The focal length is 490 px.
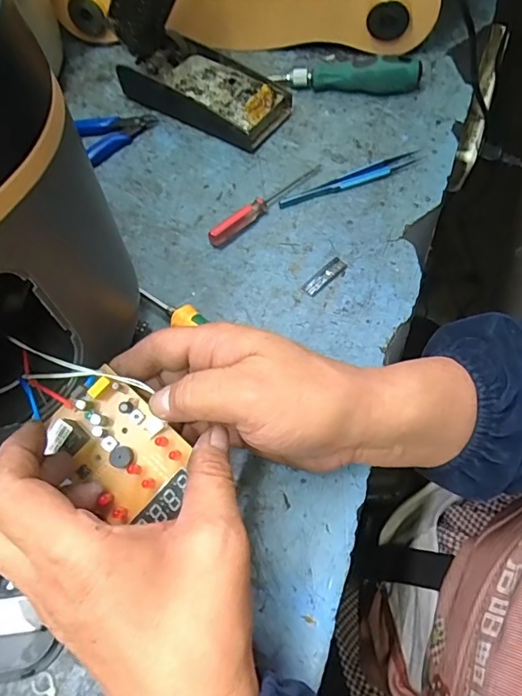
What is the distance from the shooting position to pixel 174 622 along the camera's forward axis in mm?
198

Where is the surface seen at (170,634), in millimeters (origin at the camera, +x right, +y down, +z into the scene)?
(-36, 114, 197)

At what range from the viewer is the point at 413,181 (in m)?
0.427

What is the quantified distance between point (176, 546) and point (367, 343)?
20.2cm

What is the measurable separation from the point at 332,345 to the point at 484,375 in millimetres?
105

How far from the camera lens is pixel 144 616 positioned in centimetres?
19.6

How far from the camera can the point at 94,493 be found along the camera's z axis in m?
0.266

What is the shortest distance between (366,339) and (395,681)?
1.016 feet

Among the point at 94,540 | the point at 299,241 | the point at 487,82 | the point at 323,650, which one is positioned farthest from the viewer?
the point at 487,82

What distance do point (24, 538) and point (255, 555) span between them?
0.143 m

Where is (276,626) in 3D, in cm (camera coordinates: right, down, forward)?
(0.9, 15.8, 27.9)

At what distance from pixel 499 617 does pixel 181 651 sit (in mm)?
209

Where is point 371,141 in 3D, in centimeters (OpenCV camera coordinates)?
(10.1, -19.0, 45.3)

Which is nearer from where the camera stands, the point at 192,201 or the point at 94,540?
the point at 94,540

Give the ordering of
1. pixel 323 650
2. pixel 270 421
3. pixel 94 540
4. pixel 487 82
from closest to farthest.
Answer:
pixel 94 540 < pixel 270 421 < pixel 323 650 < pixel 487 82

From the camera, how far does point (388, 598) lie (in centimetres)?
47.9

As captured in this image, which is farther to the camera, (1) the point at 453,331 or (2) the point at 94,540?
(1) the point at 453,331

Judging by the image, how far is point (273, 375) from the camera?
24.5 cm

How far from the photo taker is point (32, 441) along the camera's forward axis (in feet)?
0.762

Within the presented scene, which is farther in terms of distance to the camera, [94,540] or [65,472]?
[65,472]

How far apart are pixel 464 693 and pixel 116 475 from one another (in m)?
0.250

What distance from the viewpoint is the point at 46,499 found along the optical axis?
0.207 metres

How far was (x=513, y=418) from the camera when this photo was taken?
286 millimetres
